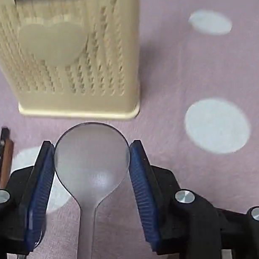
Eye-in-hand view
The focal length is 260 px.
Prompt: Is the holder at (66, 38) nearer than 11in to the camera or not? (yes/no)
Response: yes

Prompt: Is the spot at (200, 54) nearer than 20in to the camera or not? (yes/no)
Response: yes

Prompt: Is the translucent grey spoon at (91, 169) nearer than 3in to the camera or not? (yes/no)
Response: no

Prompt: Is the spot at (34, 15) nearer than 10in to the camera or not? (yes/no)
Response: yes

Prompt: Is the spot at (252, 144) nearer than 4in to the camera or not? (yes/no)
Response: no

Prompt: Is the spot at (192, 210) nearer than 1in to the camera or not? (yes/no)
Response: no

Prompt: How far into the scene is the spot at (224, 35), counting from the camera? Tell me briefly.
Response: That's 13.8in.

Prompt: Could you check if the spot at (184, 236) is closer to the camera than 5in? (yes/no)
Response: yes

